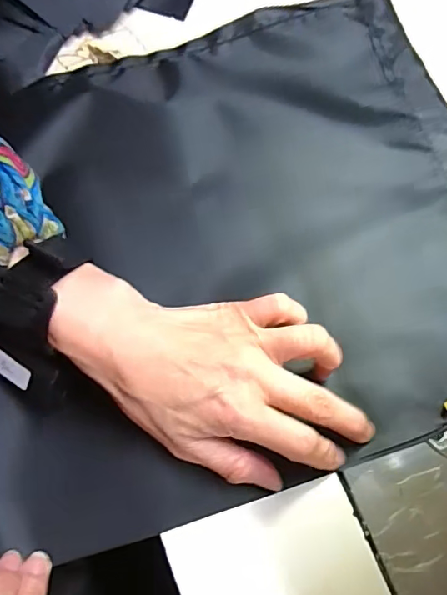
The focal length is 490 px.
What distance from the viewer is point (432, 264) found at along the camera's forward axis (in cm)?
31.9

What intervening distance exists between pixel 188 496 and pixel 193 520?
0.54 inches

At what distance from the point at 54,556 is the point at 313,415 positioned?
0.578 feet

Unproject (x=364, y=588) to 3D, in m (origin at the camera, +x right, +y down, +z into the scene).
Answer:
(0.079, 0.163, 0.260)

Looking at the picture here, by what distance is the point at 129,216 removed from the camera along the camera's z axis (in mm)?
335

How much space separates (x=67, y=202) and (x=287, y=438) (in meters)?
0.210

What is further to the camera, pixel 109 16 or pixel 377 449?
pixel 109 16

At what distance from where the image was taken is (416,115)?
1.159 feet

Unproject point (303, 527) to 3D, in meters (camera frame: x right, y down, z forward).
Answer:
(0.046, 0.133, 0.270)

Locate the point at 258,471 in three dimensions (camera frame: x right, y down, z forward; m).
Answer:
(0.020, 0.098, 0.267)

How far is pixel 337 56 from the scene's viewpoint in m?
0.375

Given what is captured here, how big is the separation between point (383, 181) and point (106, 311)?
20.4 cm

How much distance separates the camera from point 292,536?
0.268 m

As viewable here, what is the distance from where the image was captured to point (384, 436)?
11.29 inches

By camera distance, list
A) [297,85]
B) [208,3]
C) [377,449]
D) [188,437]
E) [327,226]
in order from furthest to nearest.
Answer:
1. [208,3]
2. [297,85]
3. [327,226]
4. [377,449]
5. [188,437]

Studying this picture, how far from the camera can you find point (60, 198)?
0.335 meters

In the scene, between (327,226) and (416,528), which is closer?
(416,528)

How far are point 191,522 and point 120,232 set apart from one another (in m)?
0.188

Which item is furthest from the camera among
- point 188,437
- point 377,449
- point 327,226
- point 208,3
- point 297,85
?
point 208,3

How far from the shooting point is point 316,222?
33.4 centimetres

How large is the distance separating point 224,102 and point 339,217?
114 mm

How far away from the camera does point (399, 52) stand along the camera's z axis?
373 millimetres
